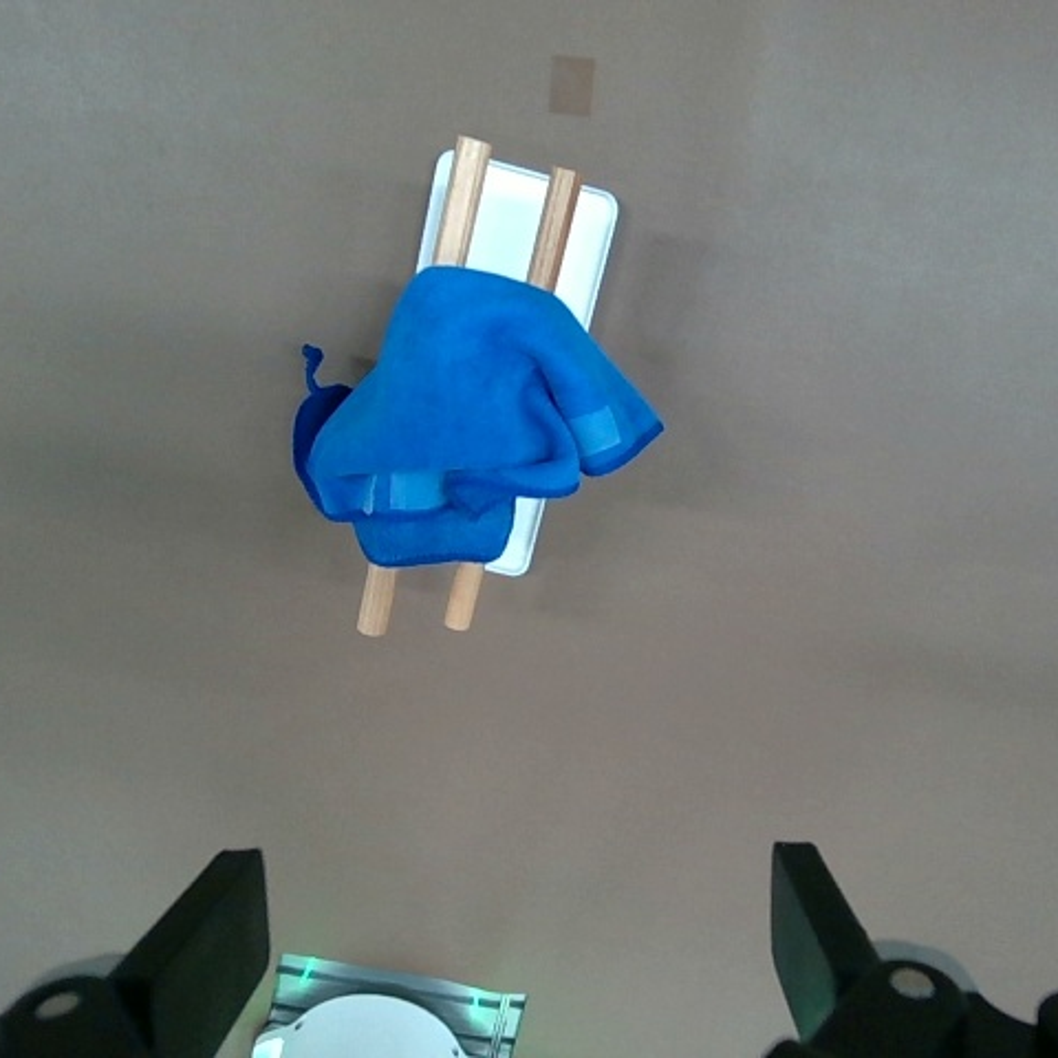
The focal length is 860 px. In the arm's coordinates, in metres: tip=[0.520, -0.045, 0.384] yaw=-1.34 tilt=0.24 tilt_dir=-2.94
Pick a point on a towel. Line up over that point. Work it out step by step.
Towel: pixel (490, 402)
Going straight down, the gripper lands at: (564, 435)
Error right in the picture ≈ -0.028 m
Error up in the picture ≈ 0.049 m
Picture right, in the arm's axes = (cos(yaw), sin(yaw)) = (cos(-1.34), sin(-1.34)) = (0.229, -0.973)
Picture up, in the arm's axes = (-sin(yaw), cos(yaw)) = (0.973, 0.229)
Move = error right * picture right + error up * picture up = -0.028 * (0.229, -0.973) + 0.049 * (0.973, 0.229) = (0.041, 0.038) m
New position = tip + move = (0.520, -0.045) + (0.041, 0.038) = (0.561, -0.007) m
Distance to move = sqrt(0.041^2 + 0.038^2) = 0.056 m
Lined up before the move (within 0.02 m)? 0.056 >= 0.02, so no
